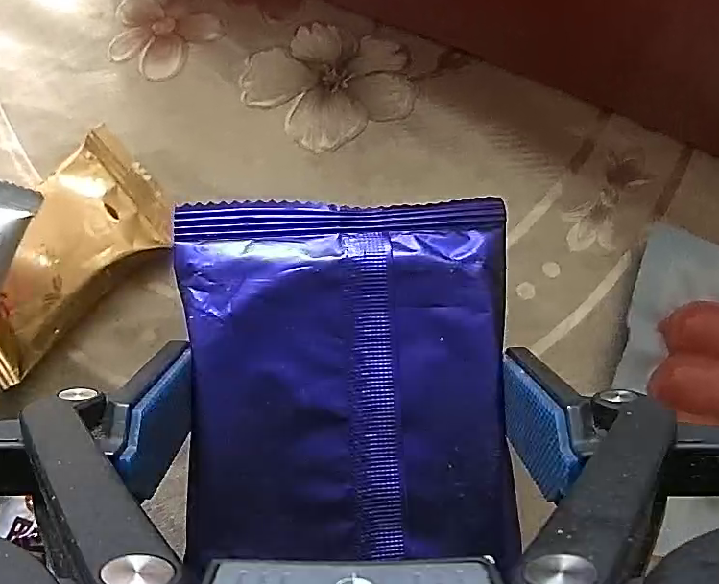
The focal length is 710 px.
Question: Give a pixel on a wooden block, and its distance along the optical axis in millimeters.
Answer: I don't see any wooden block in this image.

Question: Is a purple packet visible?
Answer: yes

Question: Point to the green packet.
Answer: There isn't a green packet in this view.

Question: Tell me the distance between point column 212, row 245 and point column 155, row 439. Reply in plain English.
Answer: Roughly 48 millimeters.

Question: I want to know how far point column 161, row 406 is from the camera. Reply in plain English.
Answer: It's roughly 113 millimeters from the lens.

